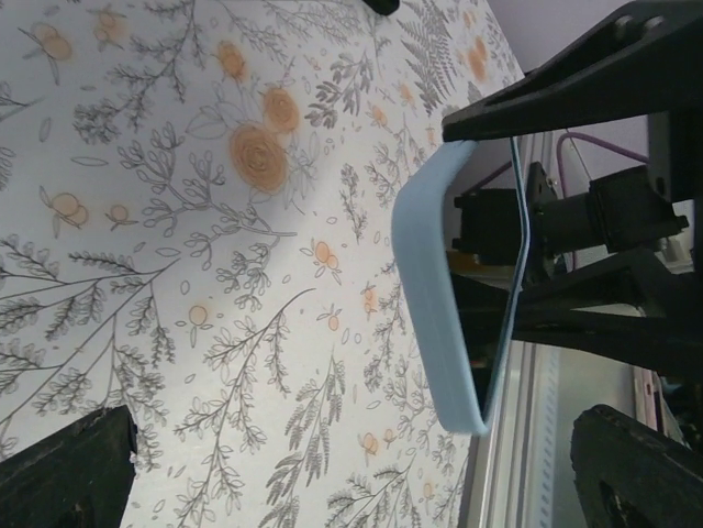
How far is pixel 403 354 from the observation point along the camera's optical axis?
32.7cm

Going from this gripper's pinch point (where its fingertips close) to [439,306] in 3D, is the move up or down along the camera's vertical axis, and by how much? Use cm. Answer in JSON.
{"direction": "up", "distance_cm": 2.4}

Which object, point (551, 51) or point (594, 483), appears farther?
point (551, 51)

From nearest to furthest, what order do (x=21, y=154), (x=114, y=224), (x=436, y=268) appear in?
(x=436, y=268) < (x=21, y=154) < (x=114, y=224)

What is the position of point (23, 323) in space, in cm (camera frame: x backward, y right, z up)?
(-16.1, -11.3, -2.1)

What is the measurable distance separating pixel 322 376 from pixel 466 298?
0.130 metres

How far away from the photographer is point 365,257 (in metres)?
0.315

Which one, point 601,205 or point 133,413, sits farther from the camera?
point 601,205

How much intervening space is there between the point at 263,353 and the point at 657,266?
0.180 metres

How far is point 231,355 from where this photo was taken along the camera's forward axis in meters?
0.222

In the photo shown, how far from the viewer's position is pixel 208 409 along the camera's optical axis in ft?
0.682

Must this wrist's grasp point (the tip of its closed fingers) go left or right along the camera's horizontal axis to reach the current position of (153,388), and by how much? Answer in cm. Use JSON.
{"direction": "left", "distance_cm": 8.1}

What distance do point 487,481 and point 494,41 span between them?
0.528m

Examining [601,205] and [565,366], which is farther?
[565,366]

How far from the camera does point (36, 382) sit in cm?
16.1

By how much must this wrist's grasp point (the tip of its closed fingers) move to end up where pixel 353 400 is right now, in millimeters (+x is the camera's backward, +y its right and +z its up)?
(-184, 1, -46)

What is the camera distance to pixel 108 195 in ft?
0.632

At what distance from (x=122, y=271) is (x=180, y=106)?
0.088 metres

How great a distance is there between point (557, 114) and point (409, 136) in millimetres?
264

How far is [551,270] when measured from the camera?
0.566 meters

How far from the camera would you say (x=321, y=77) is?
1.043ft

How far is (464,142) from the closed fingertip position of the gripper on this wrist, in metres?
0.096

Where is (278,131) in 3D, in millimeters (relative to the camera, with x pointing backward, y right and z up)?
(-277, -43, 77)

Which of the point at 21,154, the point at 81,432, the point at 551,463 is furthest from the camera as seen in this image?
the point at 551,463

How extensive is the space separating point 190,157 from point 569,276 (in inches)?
7.15

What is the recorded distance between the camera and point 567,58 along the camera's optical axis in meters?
0.157

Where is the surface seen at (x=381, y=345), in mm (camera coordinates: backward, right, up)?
(-310, 19, -53)
